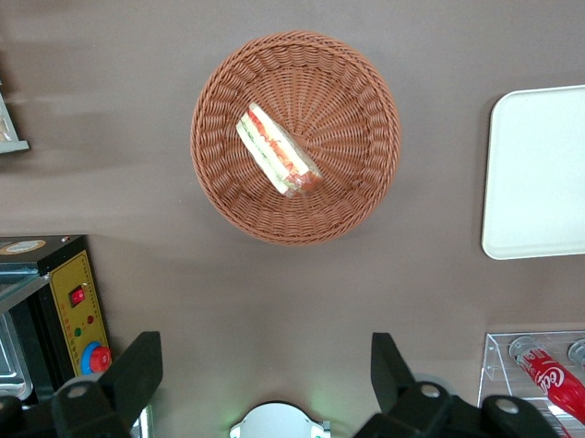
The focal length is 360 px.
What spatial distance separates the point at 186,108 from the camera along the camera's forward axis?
544 millimetres

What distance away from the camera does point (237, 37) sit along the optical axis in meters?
0.51

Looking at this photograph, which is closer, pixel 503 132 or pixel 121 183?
pixel 503 132

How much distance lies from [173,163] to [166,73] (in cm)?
13.3

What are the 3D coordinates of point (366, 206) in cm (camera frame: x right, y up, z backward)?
(10.8, 1.9, -52.1)

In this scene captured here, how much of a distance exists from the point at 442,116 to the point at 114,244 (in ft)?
1.88

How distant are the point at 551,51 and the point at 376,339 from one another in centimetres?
57.0

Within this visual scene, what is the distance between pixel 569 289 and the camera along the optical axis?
609 mm

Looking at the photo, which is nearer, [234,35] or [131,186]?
[234,35]

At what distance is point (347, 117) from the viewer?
1.726 feet

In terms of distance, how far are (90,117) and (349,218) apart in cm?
42.5

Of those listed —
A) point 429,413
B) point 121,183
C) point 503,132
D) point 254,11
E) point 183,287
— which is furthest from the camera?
point 183,287

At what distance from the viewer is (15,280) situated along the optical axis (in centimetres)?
49.5

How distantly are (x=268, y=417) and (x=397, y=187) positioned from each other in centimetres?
48.2

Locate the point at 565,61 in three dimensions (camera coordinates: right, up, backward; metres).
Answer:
(0.388, 0.225, -0.507)

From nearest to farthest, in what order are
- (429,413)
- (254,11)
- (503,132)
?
(429,413), (254,11), (503,132)

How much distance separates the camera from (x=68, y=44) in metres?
0.52

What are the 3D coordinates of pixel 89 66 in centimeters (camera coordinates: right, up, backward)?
(-29.9, 22.5, -53.2)

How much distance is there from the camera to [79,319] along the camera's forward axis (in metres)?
0.58

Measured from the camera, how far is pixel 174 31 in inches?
20.23

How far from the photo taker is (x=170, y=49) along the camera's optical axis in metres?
0.52

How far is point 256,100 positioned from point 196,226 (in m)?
0.23

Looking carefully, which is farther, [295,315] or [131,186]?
[295,315]
